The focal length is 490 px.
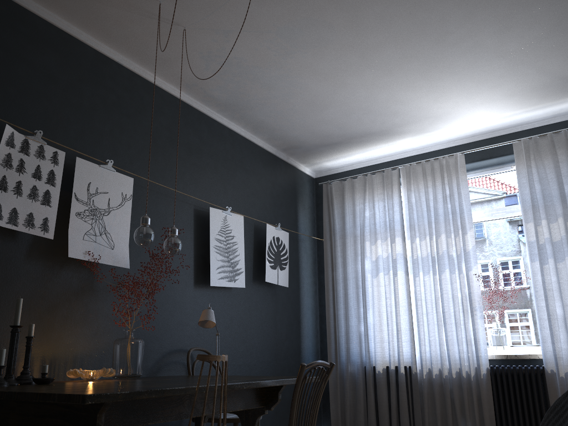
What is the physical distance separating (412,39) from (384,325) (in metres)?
2.79

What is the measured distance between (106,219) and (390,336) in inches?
119

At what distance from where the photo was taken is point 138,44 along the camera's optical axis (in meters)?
3.50

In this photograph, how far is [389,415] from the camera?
4.75 metres

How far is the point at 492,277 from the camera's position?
4859 mm

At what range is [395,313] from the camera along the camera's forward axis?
4965 mm

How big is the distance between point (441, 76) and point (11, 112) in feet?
10.2

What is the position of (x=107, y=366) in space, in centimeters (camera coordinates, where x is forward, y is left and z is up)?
(315, 113, -93)

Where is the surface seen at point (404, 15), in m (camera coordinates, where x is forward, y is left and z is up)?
(3.25, -0.80, 1.35)

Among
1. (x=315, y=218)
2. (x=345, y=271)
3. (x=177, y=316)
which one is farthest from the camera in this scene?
(x=315, y=218)

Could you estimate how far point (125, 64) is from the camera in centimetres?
366

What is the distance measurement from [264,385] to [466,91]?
308cm

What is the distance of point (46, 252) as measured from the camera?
292 cm

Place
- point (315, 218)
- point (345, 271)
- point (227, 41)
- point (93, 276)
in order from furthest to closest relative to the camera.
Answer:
point (315, 218) > point (345, 271) > point (227, 41) > point (93, 276)

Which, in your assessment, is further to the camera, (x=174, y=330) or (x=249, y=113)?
(x=249, y=113)

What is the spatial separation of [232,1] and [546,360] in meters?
3.73

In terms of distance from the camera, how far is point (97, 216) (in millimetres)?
3155

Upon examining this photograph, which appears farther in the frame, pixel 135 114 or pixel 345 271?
pixel 345 271

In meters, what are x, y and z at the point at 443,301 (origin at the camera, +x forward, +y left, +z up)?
(4.64, -1.50, -0.76)

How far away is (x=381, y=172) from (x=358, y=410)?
2483mm

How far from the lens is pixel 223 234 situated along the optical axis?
4.20 metres

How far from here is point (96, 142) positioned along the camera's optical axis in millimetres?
3350

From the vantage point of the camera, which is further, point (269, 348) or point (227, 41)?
point (269, 348)
